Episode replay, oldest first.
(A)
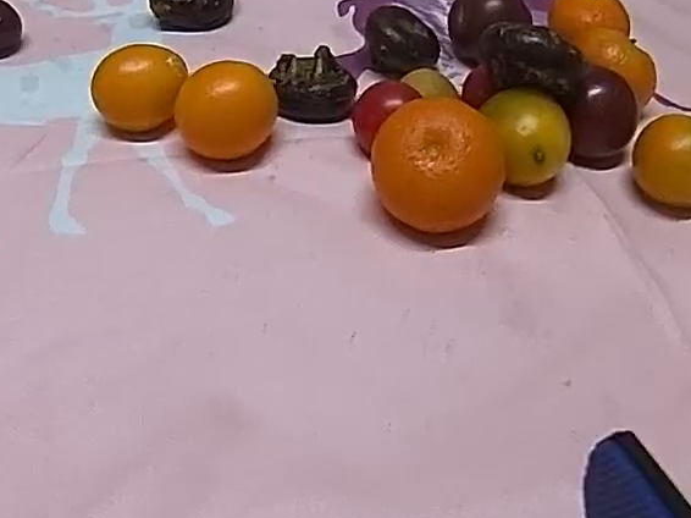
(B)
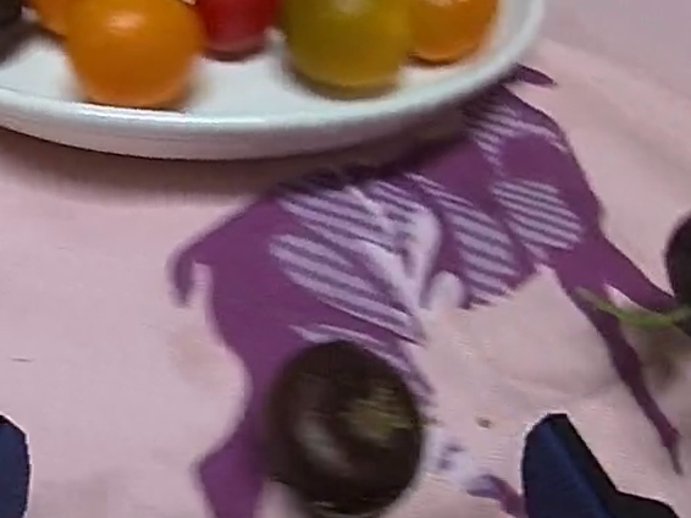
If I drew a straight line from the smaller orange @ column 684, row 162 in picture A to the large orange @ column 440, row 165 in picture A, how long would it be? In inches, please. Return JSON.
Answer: {"answer_in": 4.0}
